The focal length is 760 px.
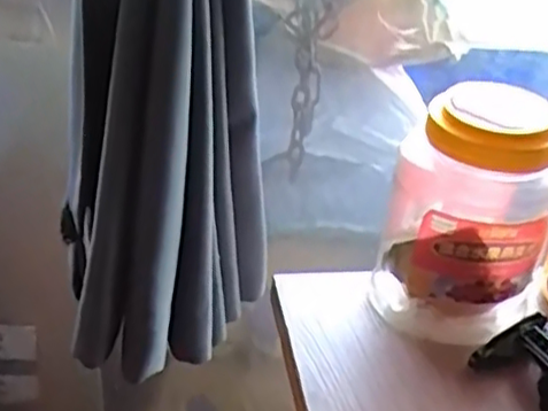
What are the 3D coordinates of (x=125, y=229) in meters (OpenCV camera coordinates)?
(-0.113, 0.018, 0.578)

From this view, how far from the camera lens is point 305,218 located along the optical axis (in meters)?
1.259

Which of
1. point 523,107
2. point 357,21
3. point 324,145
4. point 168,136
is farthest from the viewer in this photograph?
point 324,145

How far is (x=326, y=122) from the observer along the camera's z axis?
1091mm

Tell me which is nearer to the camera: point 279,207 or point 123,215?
point 123,215

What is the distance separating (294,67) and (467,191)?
1.494ft

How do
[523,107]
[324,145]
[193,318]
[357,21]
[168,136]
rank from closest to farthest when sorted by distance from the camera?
1. [523,107]
2. [168,136]
3. [193,318]
4. [357,21]
5. [324,145]

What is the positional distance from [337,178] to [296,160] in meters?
0.124

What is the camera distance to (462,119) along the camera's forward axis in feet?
1.633

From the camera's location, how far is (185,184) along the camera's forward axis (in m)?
0.590

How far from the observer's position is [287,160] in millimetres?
1089

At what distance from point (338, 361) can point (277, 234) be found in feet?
2.416

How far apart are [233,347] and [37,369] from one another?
32.8cm

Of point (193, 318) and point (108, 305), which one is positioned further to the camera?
point (193, 318)

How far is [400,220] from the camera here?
585 mm

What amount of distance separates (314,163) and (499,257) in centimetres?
62.4

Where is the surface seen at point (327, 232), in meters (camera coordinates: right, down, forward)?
(0.094, 0.047, 1.331)

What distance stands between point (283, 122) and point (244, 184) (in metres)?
0.385

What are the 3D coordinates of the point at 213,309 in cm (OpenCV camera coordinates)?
(-5.4, 9.2, 67.6)

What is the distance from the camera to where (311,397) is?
1.638 ft

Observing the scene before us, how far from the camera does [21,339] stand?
3.637 ft

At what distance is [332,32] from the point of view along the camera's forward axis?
96.7 centimetres

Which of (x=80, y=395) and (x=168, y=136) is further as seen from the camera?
(x=80, y=395)
